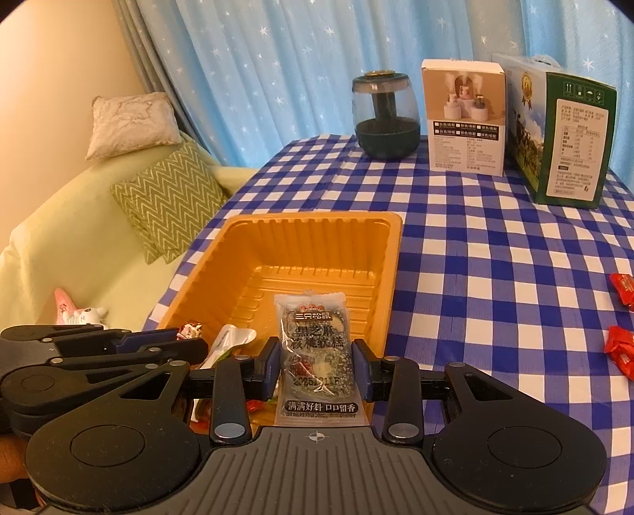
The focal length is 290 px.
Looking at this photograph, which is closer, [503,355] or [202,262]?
[503,355]

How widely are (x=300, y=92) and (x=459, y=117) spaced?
0.646m

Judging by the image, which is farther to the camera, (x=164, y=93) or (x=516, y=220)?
(x=164, y=93)

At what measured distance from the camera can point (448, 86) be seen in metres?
0.351

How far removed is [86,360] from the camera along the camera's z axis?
0.114 m

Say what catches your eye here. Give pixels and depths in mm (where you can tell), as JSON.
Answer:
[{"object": "green carton", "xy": [567, 139]}, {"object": "white carton", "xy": [464, 119], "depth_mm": 379}, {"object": "rounded dark glass jar", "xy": [386, 115]}, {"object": "counter", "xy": [495, 254], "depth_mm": 306}]

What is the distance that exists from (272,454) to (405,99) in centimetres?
55.9

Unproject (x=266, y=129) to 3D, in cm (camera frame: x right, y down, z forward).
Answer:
(-19.2, -57.0, 105.8)

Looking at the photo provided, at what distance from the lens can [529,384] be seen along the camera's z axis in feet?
0.655

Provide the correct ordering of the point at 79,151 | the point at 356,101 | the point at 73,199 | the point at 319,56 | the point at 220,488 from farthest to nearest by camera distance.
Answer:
the point at 79,151
the point at 73,199
the point at 319,56
the point at 356,101
the point at 220,488

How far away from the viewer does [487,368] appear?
22.5 centimetres

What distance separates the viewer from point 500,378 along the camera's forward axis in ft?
0.704

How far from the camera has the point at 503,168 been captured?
42.0 cm

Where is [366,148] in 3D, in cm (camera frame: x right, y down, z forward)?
(9.6, -24.1, 52.8)

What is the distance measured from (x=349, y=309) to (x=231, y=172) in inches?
41.22

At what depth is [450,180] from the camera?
0.431 m

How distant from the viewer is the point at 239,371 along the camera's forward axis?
0.087 meters

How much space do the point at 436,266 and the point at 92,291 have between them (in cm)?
129.2
